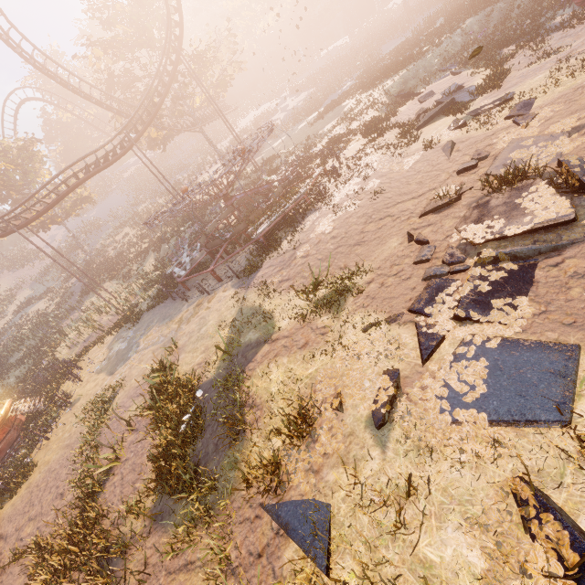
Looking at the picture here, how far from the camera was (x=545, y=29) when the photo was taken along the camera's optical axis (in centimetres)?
1428

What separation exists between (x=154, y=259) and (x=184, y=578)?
101 ft

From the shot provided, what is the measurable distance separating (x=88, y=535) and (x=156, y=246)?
2921 centimetres

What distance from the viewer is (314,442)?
18.1 feet

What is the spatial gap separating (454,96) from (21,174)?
43626mm

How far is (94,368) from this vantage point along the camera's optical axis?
55.9ft

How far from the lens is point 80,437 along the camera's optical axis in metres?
10.7

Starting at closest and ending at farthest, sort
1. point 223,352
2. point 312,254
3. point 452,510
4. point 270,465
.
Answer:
point 452,510
point 270,465
point 223,352
point 312,254

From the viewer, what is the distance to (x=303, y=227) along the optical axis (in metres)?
13.5

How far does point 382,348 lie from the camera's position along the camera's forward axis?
6.20 m

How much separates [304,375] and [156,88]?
2646cm

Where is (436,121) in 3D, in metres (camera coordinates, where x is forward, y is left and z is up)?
(14.21, -6.99, 8.33)

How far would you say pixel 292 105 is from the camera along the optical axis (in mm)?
48375

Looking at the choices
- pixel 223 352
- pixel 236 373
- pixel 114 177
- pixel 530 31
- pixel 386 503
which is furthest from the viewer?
pixel 114 177

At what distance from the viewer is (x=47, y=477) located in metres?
10.9

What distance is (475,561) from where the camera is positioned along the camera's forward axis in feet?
10.9

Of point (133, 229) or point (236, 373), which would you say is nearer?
point (236, 373)

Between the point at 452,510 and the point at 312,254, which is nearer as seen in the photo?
the point at 452,510

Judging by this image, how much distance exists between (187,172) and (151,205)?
27.8ft

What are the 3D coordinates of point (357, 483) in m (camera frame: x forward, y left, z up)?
(4.50, -1.01, -2.95)

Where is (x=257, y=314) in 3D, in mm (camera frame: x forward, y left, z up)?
(10289, 1238, -788)

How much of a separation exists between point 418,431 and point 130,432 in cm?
897

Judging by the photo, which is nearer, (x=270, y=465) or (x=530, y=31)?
(x=270, y=465)
